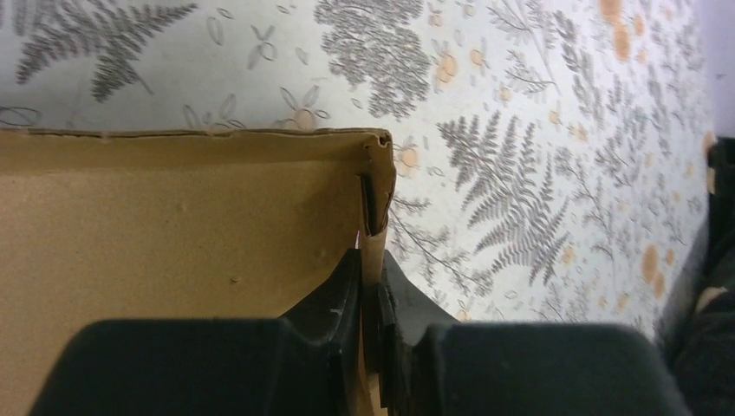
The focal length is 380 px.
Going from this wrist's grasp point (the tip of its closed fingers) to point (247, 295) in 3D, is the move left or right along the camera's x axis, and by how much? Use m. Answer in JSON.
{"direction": "left", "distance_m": 0.046}

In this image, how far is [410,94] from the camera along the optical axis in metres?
0.198

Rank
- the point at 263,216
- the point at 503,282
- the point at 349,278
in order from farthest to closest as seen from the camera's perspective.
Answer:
the point at 503,282 > the point at 263,216 > the point at 349,278

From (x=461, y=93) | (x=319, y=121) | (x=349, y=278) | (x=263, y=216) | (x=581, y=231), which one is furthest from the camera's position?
(x=581, y=231)

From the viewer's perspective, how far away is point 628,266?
361mm

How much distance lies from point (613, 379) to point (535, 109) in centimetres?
26.2

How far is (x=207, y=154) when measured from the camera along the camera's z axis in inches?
5.13

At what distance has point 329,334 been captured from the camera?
0.069 m

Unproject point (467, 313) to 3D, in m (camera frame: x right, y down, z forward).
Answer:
(0.061, 0.063, 0.235)

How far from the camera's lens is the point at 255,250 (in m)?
0.141

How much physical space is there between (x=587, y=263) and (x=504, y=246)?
0.116m

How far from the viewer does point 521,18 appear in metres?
0.244

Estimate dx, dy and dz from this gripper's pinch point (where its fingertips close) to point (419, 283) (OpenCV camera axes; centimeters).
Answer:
(2.8, 2.2, 6.1)

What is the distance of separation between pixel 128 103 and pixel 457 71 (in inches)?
6.49

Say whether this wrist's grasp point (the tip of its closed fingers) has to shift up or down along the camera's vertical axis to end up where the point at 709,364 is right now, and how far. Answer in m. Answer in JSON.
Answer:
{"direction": "down", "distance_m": 0.131}

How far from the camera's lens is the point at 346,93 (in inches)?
6.94

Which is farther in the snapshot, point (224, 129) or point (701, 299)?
point (701, 299)

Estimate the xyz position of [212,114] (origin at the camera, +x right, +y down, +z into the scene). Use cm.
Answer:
(-6.1, -3.8, 14.5)

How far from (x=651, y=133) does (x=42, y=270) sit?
0.467 m

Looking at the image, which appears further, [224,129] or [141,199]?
[224,129]

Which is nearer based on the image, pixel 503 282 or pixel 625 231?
pixel 503 282

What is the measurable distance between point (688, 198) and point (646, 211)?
121mm

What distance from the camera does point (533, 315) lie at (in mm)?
276

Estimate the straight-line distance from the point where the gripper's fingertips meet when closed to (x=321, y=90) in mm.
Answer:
79

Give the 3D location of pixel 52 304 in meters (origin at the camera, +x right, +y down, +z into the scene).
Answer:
(-0.101, 0.029, 0.117)

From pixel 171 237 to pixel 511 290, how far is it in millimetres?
216

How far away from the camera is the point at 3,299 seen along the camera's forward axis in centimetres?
11.2
